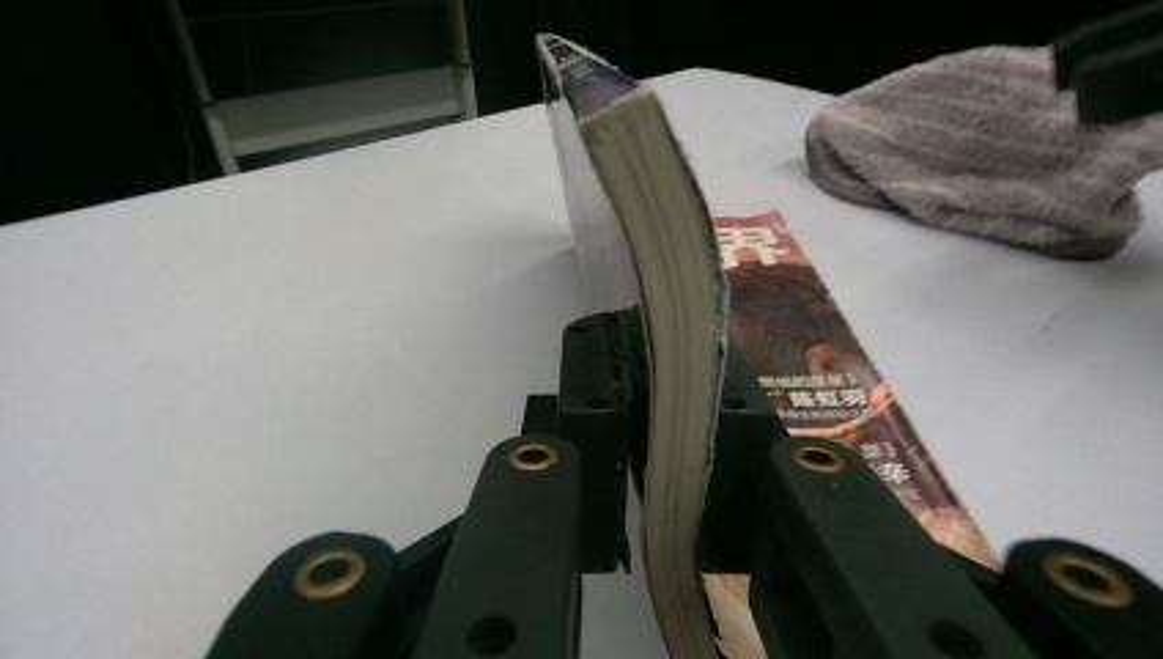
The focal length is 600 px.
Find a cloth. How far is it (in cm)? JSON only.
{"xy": [983, 146], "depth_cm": 31.0}
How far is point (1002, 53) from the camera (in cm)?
29.7
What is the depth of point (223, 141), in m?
1.561
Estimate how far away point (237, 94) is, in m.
1.587
